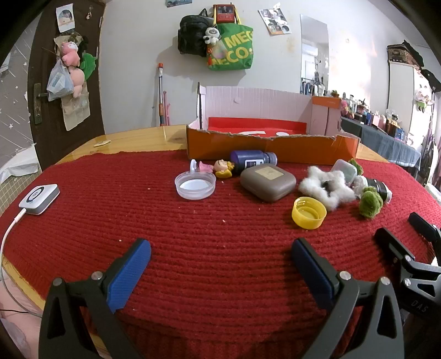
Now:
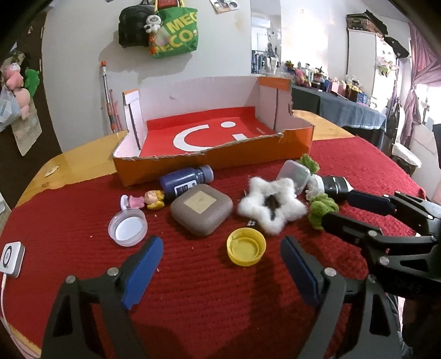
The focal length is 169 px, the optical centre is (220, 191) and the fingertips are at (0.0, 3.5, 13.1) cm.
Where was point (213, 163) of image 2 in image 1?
[277, 153]
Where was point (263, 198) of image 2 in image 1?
[320, 183]
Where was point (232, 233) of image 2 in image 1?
[297, 200]
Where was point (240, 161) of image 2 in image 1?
[297, 157]
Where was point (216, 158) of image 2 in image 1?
[280, 149]
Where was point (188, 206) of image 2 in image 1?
[259, 174]
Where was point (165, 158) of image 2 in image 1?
[239, 136]
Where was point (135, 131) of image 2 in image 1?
[201, 121]
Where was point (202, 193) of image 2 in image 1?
[270, 168]
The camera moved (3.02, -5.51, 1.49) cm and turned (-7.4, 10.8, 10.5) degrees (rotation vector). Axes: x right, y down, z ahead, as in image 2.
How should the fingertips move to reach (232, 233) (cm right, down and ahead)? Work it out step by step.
Same point in image 1: (297, 200)
Lens distortion: small
With the camera's turn undone = (297, 200) rotated by (7.4, -10.8, -10.5) degrees = (260, 168)
Shift in y = 168 - 233 = -65 px
Pixels from centre = 168 - 191 = -23 px
Depth = (focal length * move down - pixels from centre * move ahead) / shift = (169 * (-5.51) - (-23) * 1.49) / (-65) = (-931.19 - (-34.27)) / (-65) = -896.92 / (-65) = 13.8 cm
Right of the camera = (x - centre x) * depth / focal length = (232 - 220) * 13.8 / 169 = 1.0 cm
Down from the camera = (y - centre y) * depth / focal length = (233 - 191) * 13.8 / 169 = 3.4 cm
Offset = (right, down, depth) - fingertips = (1.0, 3.4, 13.8) - (0.0, 3.5, 13.1) = (1.0, -0.1, 0.7) cm
Between the fingers? maybe
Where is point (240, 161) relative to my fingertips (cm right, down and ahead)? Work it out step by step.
Same point in image 1: (297, 157)
Lens distortion: too large to triangulate
Depth: about 21.1 cm
Right of the camera = (x - centre x) * depth / focal length = (240 - 220) * 21.1 / 169 = 2.5 cm
Down from the camera = (y - centre y) * depth / focal length = (161 - 191) * 21.1 / 169 = -3.7 cm
Offset = (right, down, depth) - fingertips = (2.5, -3.7, 21.1) - (0.0, 3.5, 13.1) = (2.5, -7.2, 8.0) cm
Between the fingers? no
